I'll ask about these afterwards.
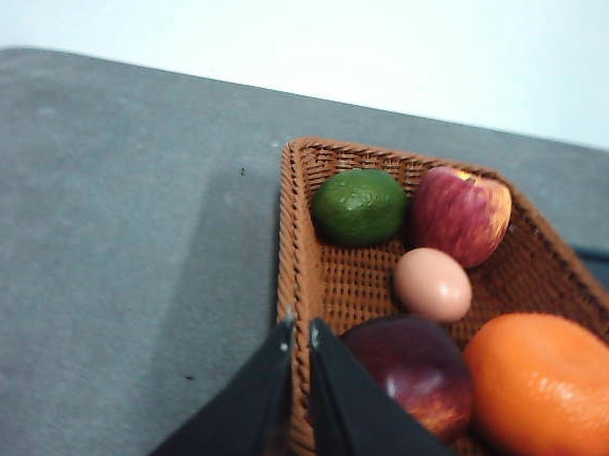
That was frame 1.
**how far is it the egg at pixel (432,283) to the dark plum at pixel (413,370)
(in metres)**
0.105

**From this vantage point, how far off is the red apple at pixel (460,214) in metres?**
0.336

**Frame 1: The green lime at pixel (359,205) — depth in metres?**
0.339

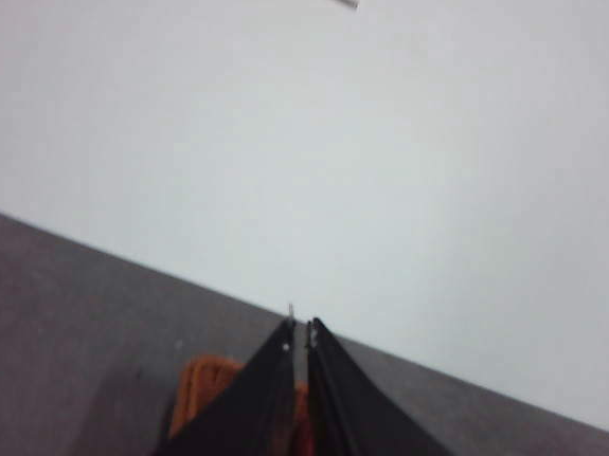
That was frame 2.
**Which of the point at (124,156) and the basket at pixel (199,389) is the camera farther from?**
point at (124,156)

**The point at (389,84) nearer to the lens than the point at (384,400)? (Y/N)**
N.

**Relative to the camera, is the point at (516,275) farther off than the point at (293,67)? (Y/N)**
Y.

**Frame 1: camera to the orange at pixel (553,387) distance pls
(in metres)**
0.209

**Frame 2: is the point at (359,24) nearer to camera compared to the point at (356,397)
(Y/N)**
N.

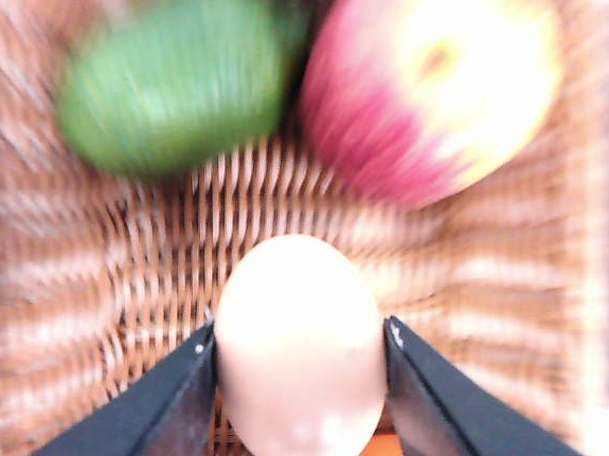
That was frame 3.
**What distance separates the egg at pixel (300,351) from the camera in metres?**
0.101

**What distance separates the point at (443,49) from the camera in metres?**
0.128

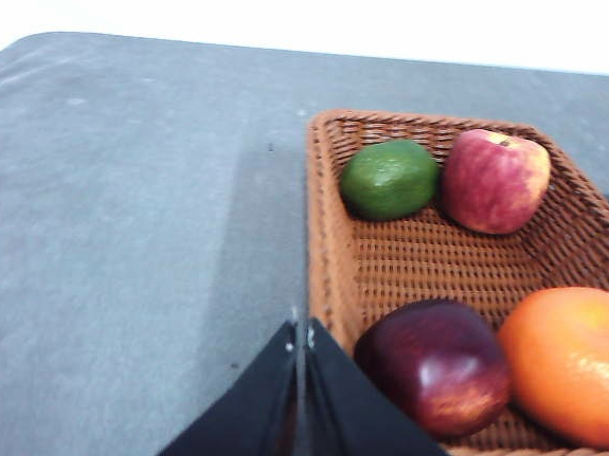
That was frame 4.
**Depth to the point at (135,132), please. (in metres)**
0.471

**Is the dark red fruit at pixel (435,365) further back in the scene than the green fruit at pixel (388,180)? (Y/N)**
N.

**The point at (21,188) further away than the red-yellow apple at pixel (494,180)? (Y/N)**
Y.

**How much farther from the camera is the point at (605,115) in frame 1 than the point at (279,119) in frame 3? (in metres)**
0.590

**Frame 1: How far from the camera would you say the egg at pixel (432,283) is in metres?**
0.295

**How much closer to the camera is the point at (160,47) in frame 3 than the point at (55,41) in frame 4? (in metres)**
0.517

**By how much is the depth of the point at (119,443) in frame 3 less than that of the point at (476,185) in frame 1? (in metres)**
0.270

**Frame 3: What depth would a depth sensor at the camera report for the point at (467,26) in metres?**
0.129

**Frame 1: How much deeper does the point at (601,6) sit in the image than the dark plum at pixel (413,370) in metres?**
0.464

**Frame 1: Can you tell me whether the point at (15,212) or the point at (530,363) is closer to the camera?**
point at (530,363)

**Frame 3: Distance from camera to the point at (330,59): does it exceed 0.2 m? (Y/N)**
N.

